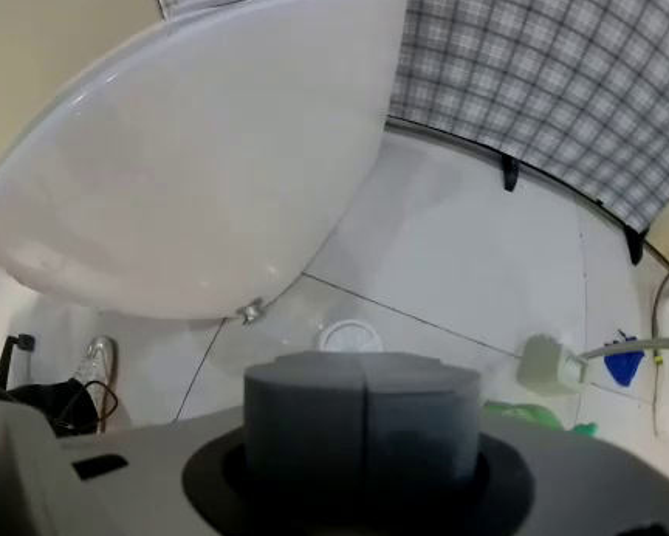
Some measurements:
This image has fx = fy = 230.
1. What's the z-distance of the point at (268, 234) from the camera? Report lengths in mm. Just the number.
297
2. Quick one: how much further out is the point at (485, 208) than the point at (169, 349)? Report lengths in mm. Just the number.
110
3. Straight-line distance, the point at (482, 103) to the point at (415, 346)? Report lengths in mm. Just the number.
627
